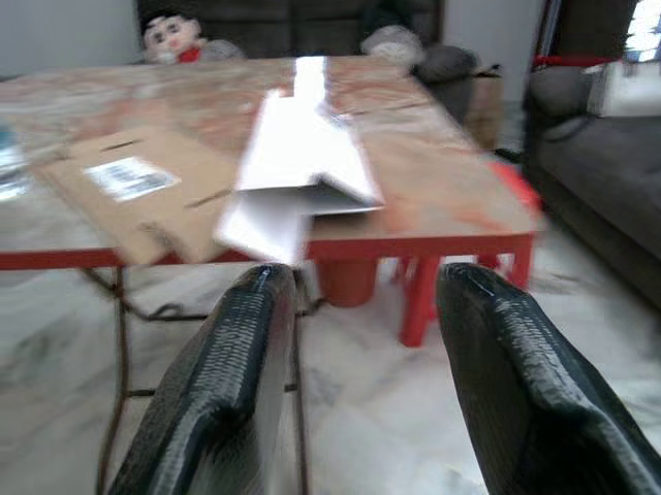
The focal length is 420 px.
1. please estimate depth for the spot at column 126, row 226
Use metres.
0.331 metres
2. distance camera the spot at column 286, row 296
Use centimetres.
9.2 centimetres
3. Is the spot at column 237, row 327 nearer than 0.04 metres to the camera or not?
no
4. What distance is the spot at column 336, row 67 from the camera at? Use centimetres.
91.2 centimetres
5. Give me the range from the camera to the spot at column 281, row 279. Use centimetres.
8.8 centimetres
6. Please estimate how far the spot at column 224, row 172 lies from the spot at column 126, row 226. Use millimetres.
114 millimetres
